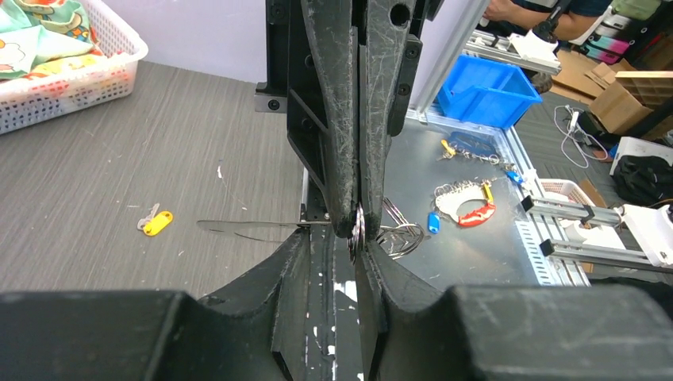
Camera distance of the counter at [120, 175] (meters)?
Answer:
0.564 m
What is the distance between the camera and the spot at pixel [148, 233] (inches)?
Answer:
20.3 in
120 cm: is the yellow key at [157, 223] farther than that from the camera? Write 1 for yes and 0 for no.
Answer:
0
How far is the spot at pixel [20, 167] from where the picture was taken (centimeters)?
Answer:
52.7 cm
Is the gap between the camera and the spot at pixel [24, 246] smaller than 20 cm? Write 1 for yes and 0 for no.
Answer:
0
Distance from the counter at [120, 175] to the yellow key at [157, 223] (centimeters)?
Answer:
11.8 cm
